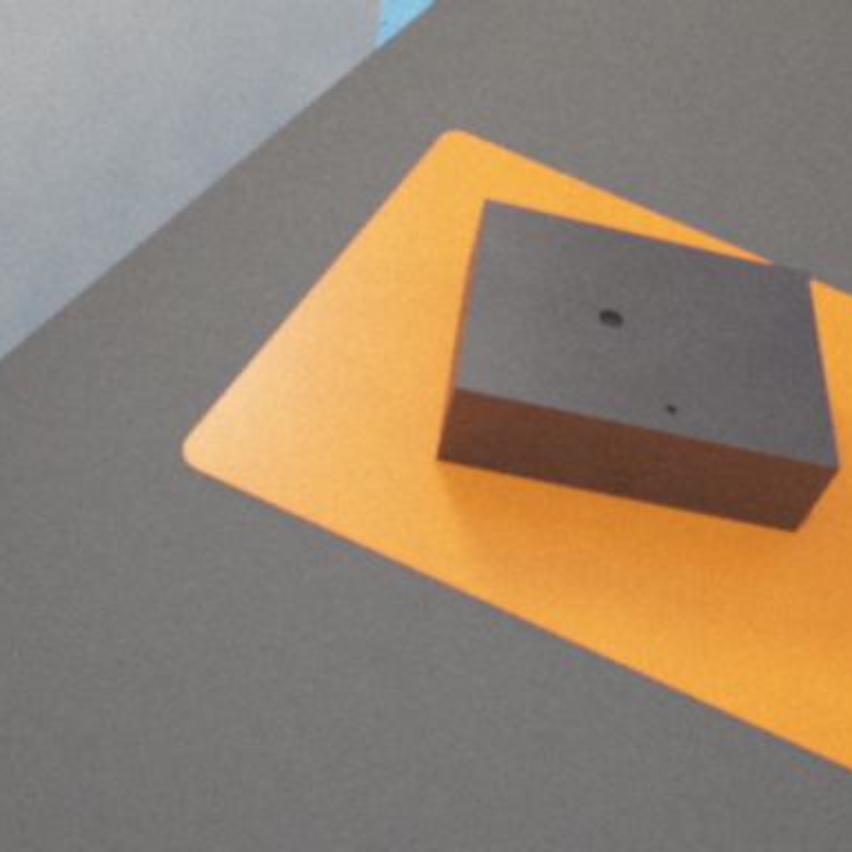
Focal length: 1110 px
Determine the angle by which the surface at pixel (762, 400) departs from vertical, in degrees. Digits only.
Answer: 90
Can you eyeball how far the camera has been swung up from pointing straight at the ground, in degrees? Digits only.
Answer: 42
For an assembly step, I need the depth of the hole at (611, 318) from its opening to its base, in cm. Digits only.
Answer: 0.4
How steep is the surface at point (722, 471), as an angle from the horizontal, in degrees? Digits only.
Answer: 90
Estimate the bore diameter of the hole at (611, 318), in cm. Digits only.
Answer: 1.2
